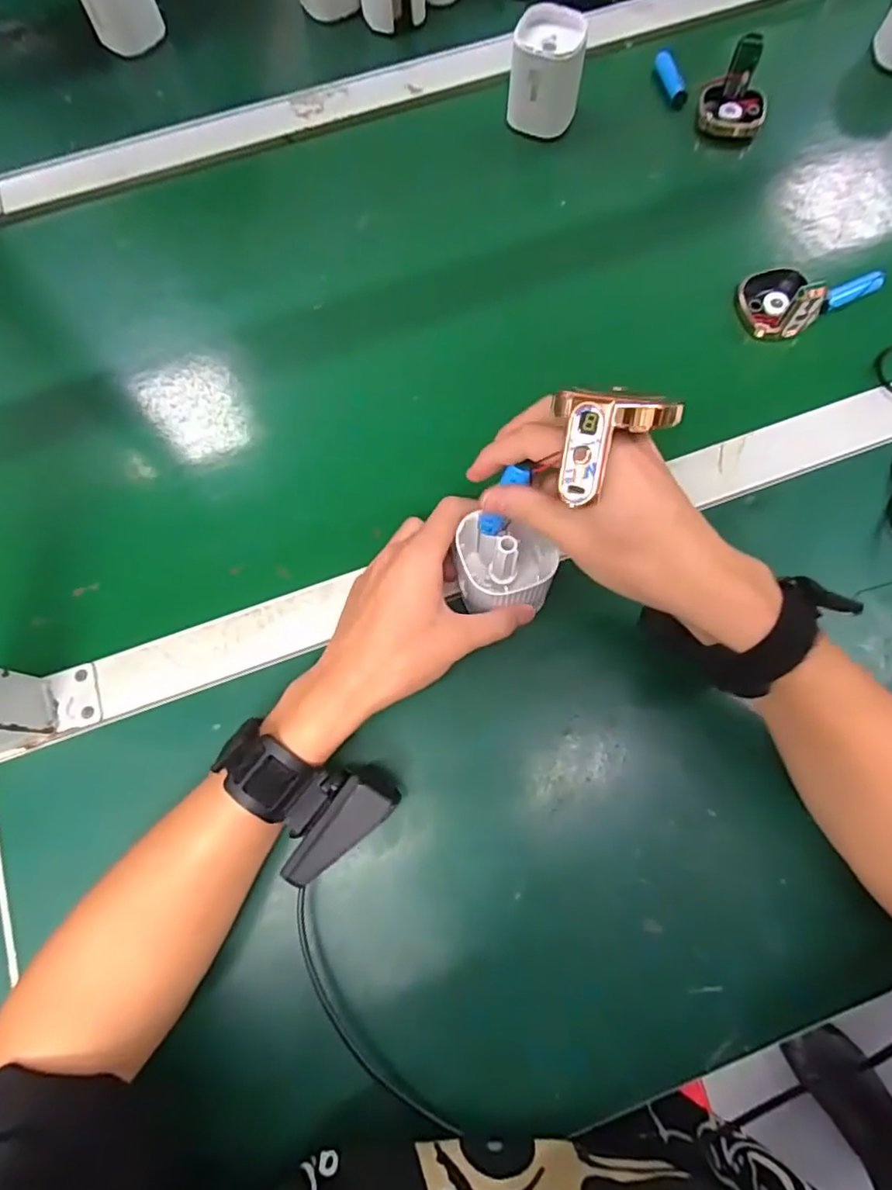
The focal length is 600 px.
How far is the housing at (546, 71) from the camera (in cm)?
50.1
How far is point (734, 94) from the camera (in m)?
0.482
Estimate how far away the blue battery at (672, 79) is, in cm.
53.3
